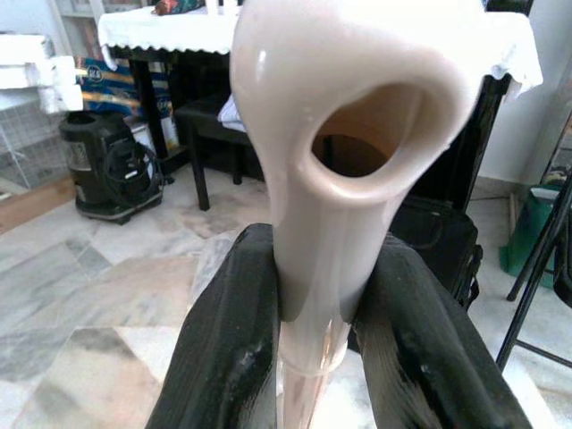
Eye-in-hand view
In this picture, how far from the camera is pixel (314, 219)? 6.2 centimeters
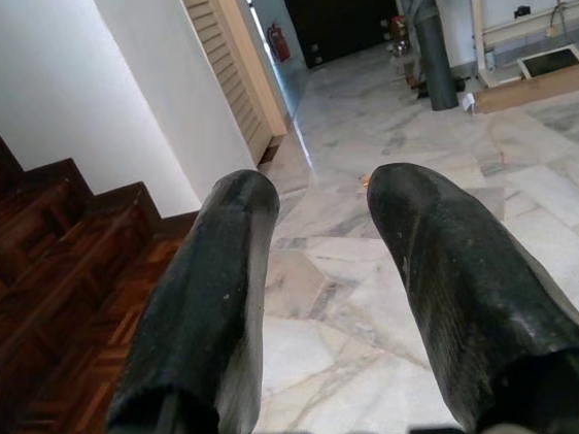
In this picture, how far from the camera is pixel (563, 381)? 7.4 centimeters
